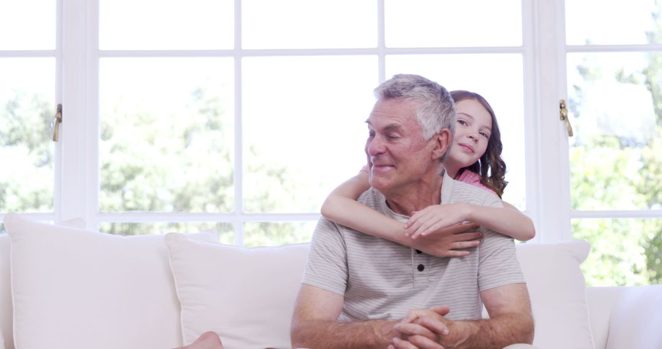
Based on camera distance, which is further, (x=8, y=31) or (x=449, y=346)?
(x=8, y=31)

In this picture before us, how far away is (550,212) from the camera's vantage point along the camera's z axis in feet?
10.4

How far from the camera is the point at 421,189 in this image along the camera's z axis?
204 centimetres

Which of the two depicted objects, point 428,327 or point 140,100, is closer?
point 428,327

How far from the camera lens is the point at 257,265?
2.41 m

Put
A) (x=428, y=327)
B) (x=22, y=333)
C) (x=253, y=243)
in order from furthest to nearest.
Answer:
(x=253, y=243)
(x=22, y=333)
(x=428, y=327)

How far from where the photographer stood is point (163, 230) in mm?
3270

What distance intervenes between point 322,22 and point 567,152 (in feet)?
4.04

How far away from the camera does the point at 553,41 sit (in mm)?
3217

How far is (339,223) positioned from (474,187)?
0.42 m

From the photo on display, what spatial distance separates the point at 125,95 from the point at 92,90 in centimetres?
15

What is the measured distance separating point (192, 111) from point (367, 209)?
1.57 m

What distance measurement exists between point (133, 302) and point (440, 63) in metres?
1.73

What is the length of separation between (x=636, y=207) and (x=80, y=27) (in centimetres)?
259

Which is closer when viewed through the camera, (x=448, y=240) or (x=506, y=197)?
(x=448, y=240)

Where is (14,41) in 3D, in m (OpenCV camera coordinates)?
(-1.43, -0.60, 3.31)

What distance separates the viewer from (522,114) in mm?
3260

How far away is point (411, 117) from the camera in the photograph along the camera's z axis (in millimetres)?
1948

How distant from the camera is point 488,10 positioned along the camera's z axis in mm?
3299

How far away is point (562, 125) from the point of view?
321 cm

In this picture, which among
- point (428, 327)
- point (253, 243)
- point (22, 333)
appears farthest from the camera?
point (253, 243)

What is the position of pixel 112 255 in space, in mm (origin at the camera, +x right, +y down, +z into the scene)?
(-696, 259, 2338)

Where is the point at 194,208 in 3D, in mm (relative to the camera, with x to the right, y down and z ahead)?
(-606, 151, 3262)
